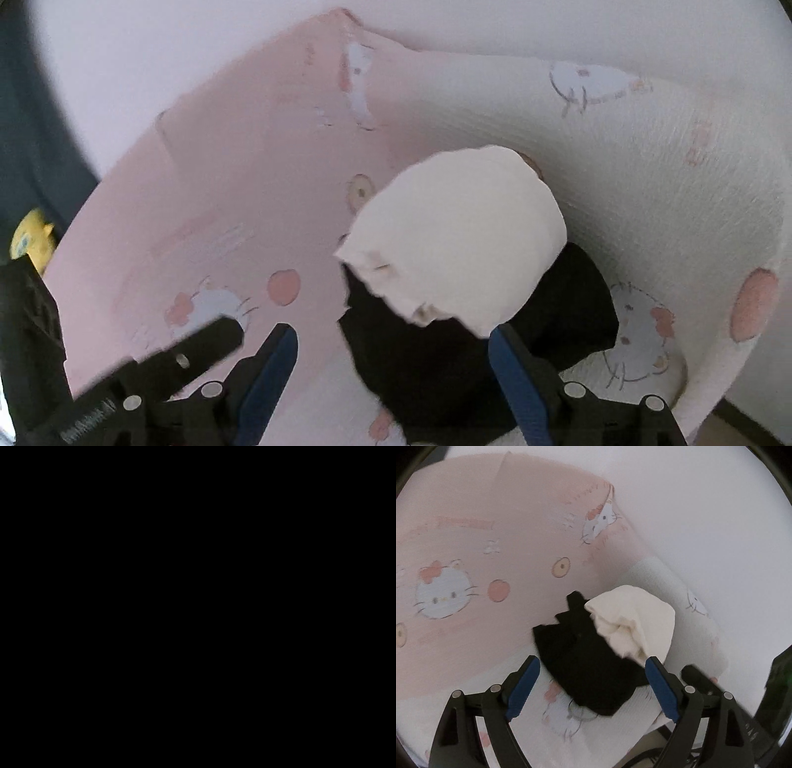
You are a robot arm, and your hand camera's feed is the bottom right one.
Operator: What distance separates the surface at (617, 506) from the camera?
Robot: around 42.9 cm
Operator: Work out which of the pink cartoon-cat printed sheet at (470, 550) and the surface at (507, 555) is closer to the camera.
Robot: the pink cartoon-cat printed sheet at (470, 550)
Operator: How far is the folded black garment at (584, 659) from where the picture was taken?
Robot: around 28.5 cm
